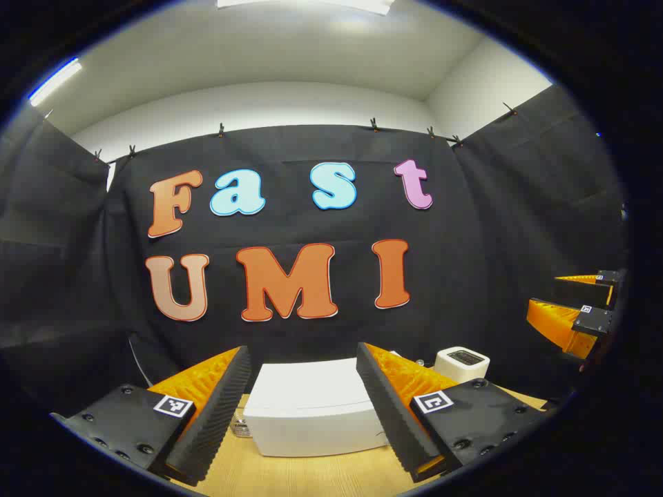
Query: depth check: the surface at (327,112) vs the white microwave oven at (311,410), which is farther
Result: The surface at (327,112)
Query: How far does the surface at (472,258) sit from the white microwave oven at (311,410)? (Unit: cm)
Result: 98.6 cm
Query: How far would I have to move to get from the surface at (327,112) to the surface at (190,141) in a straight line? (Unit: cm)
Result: 87.1 cm
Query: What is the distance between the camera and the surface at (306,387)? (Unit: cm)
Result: 40.6 cm
